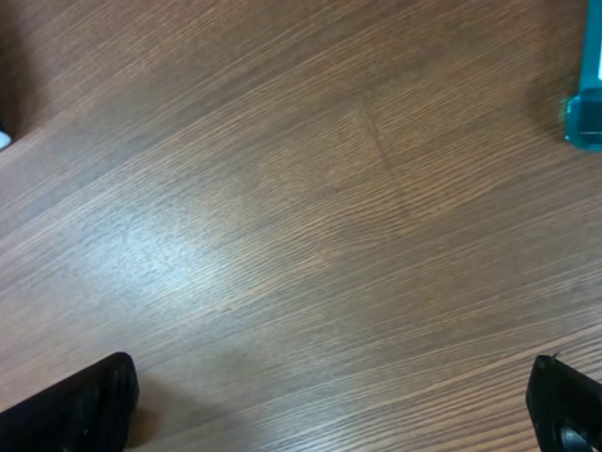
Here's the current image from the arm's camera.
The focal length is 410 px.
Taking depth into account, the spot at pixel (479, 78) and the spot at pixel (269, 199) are 0.179 m apart.
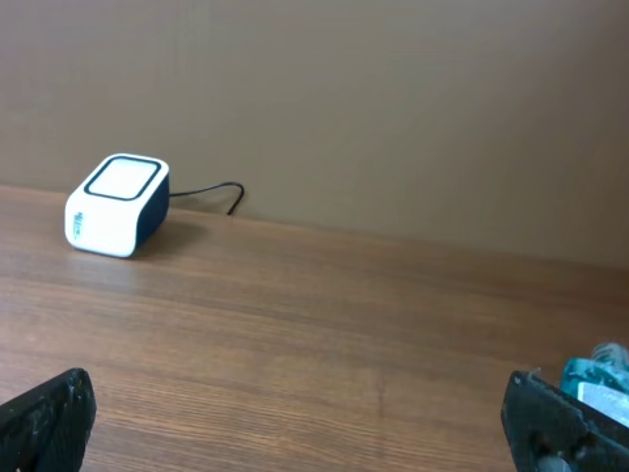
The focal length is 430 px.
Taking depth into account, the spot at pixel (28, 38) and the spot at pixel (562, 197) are 0.774 m apart.
